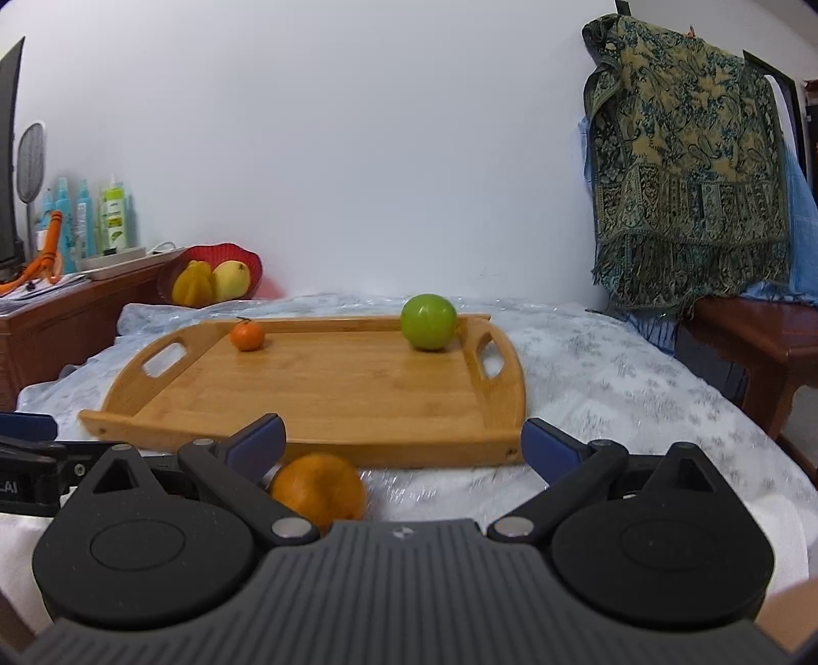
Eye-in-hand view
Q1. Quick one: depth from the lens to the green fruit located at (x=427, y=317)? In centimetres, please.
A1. 38.3

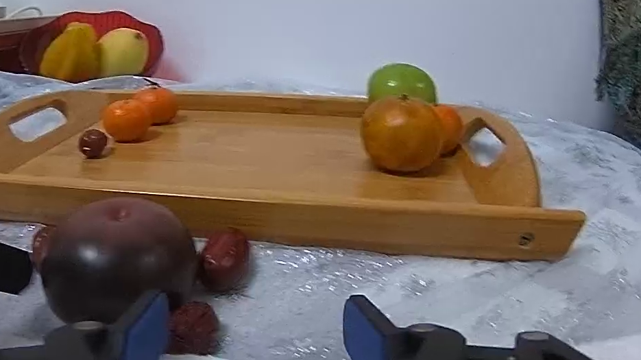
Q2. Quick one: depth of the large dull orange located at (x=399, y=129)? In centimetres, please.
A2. 29.9

